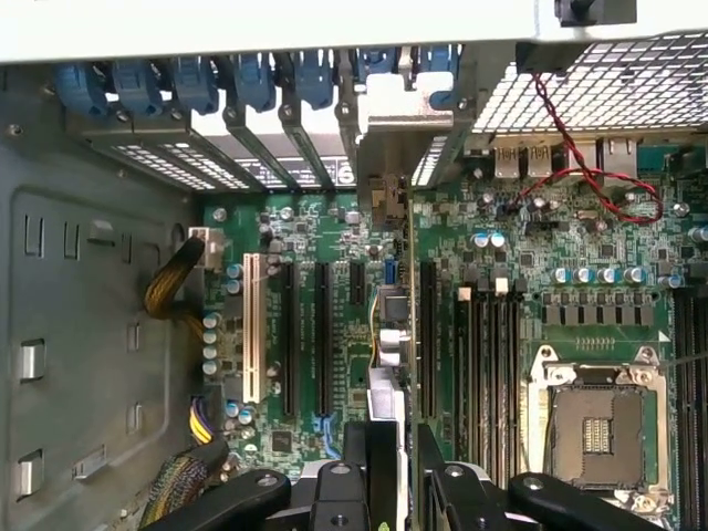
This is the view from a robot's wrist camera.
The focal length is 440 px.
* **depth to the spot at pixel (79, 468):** 16.9 cm
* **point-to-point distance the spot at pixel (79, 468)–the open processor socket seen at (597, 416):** 25.8 cm
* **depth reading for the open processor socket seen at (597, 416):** 24.5 cm
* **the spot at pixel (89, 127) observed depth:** 15.9 cm
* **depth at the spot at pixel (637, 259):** 24.8 cm
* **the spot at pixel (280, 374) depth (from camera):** 26.0 cm
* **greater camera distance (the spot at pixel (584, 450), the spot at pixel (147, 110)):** the spot at pixel (584, 450)
